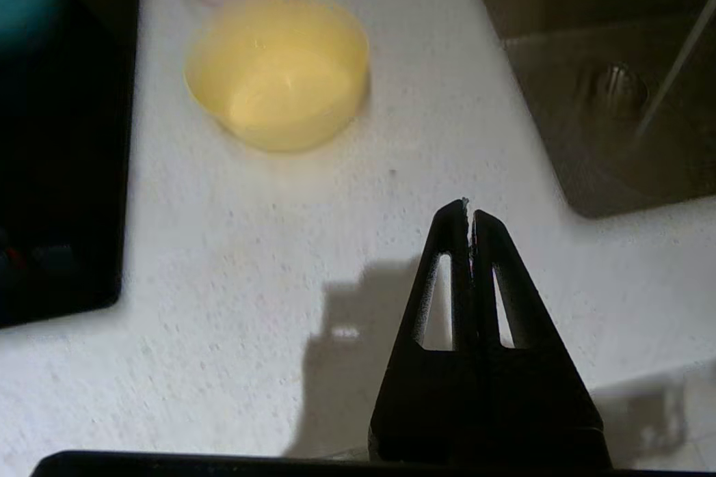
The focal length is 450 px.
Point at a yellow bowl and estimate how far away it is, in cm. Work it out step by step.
Location: (275, 74)
Opposite edges: (217, 17), (351, 118)
Apparent size = √((351 - 217)² + (118 - 17)²) = 168 px
Actual size ≈ 13.3 cm
Distance from the camera = focal length · actual size / apparent size = 450 · 13.3 / 168 = 35.6 cm
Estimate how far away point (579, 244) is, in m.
0.30
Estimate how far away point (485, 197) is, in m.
0.32
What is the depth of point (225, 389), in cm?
25.2
